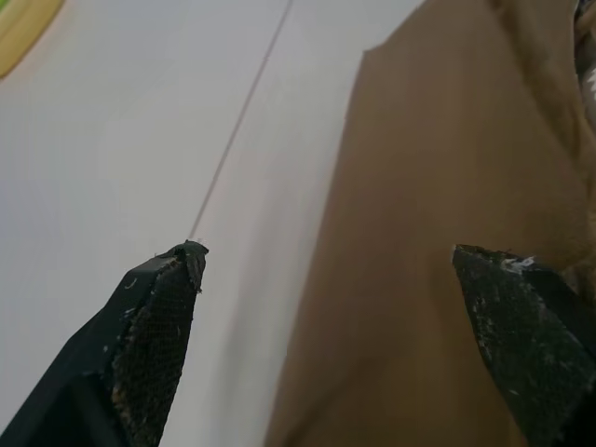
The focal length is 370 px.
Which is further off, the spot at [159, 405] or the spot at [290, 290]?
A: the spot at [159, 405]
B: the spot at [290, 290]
B
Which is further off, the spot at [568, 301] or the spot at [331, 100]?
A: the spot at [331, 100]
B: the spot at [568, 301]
A
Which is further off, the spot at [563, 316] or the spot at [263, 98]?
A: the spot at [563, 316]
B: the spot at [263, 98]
B
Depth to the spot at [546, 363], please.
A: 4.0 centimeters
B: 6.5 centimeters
B
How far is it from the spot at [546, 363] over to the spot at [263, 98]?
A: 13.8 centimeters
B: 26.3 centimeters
B
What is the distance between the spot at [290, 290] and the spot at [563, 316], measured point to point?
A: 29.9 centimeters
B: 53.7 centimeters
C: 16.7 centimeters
C
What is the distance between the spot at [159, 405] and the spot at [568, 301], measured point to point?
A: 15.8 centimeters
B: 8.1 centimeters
B
